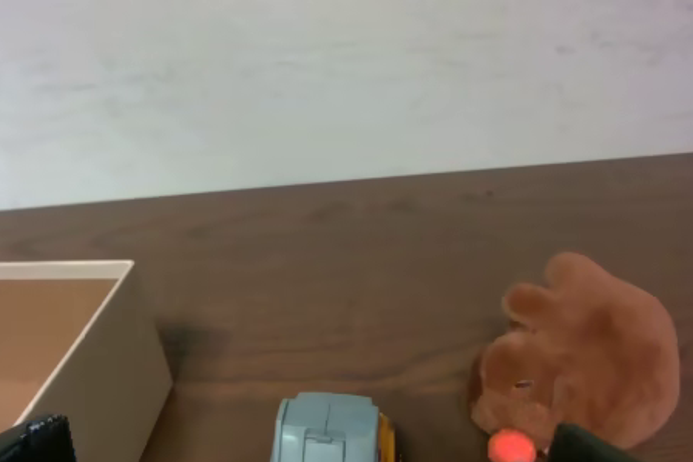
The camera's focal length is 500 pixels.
Which border of the image, left or right, is nearer to the plush? Answer in JSON.
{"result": "right"}
In a left-right flipped copy of this image, is the plush to the right or left of the gripper? Answer in JSON.
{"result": "left"}
